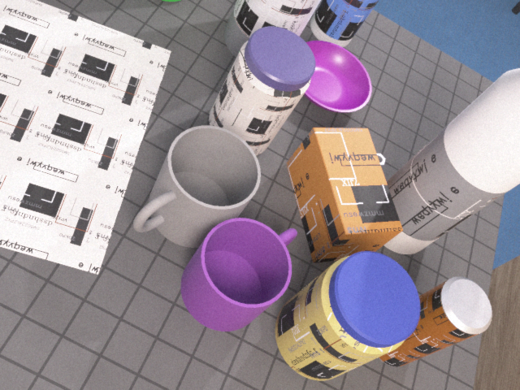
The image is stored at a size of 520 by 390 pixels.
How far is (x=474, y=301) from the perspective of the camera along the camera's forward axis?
0.530m

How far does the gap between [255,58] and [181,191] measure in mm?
147

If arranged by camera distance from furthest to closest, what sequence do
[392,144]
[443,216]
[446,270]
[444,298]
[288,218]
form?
[392,144]
[446,270]
[288,218]
[443,216]
[444,298]

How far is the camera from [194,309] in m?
0.561

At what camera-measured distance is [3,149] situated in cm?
58.5

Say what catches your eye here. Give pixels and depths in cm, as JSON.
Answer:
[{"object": "can", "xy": [444, 320], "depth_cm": 52.1}, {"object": "box", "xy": [342, 193], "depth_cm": 60.8}]

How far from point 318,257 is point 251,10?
0.295 meters

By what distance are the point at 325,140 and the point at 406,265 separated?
18.2 centimetres

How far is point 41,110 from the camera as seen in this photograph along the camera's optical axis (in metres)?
0.619

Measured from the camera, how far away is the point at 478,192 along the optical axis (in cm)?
57.4

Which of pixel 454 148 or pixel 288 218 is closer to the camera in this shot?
pixel 454 148

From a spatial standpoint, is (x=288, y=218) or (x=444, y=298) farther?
(x=288, y=218)

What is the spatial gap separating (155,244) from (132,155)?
104mm

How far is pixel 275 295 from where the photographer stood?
546mm

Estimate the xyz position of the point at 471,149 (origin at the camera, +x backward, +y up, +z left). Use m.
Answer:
(-0.548, 0.042, -0.194)

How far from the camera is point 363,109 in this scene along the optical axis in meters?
0.789

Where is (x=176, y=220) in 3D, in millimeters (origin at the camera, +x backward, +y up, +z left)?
(-567, -24, 79)

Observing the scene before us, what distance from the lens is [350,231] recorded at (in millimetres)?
590
